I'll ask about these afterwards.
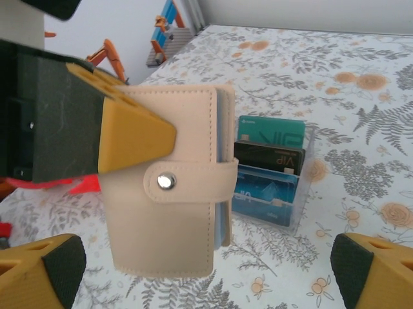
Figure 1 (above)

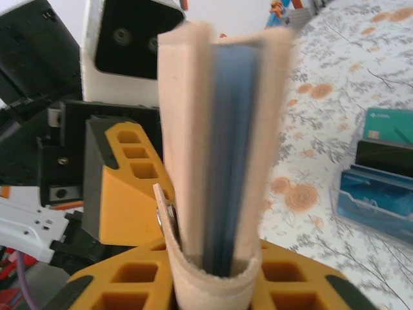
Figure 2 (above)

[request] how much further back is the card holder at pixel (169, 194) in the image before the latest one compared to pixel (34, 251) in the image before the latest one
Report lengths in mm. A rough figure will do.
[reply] ~58mm.
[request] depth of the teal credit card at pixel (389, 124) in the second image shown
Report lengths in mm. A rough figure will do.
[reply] ~273mm.
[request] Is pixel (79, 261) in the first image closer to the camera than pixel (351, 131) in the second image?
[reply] Yes.
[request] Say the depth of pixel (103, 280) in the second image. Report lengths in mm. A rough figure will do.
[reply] ~61mm.
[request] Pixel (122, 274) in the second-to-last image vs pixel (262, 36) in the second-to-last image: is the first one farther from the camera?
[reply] No.
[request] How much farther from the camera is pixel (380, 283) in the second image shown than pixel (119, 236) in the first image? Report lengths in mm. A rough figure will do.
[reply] 102mm.
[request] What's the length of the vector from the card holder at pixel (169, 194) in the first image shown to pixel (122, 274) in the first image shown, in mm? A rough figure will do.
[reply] ~263mm.
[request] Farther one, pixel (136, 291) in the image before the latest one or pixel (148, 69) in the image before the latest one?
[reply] Pixel (148, 69) in the image before the latest one.
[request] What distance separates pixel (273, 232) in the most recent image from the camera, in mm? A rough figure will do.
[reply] ~346mm.
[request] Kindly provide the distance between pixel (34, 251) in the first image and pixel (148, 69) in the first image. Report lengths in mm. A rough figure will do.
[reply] ~748mm.
